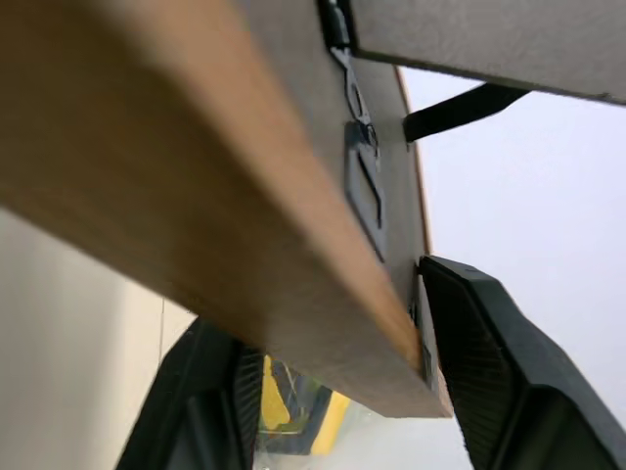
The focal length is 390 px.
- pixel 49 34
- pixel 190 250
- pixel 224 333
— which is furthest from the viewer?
pixel 224 333

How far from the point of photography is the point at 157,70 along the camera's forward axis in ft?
0.098

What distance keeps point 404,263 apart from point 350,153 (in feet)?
0.093

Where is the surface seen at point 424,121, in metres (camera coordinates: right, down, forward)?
(0.045, -0.044, 0.147)

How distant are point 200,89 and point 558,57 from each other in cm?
5.3

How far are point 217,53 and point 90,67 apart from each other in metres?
0.011

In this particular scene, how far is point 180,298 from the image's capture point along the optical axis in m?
0.058

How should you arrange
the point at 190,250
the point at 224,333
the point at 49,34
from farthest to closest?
1. the point at 224,333
2. the point at 190,250
3. the point at 49,34

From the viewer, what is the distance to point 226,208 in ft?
0.137

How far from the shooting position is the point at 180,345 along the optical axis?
71 mm

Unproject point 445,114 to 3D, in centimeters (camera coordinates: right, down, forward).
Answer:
(5.0, -4.4, 14.0)

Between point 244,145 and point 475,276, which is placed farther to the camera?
point 475,276

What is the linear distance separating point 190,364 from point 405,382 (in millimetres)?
44

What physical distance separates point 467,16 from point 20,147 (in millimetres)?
58

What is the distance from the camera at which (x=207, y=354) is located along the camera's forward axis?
0.067 m

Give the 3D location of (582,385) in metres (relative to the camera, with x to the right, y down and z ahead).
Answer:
(0.042, 0.023, 0.058)

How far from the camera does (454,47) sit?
0.057 meters

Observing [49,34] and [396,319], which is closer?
[49,34]

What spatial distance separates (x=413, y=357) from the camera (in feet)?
0.236

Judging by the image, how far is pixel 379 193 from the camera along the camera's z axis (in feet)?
0.235

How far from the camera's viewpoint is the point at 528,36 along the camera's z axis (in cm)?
5.5

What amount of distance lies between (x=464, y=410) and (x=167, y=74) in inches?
3.00

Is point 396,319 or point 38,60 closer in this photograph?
point 38,60
